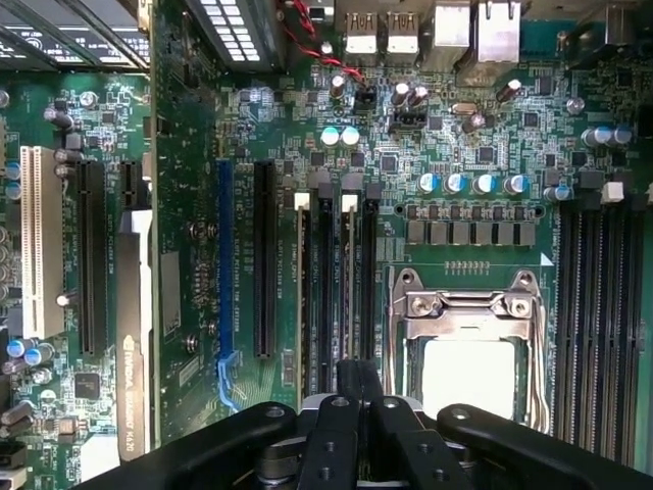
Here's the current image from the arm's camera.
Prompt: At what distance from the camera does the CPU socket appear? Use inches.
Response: approx. 7.3 in

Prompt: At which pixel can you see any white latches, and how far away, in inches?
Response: x=303, y=200, 6.7 in

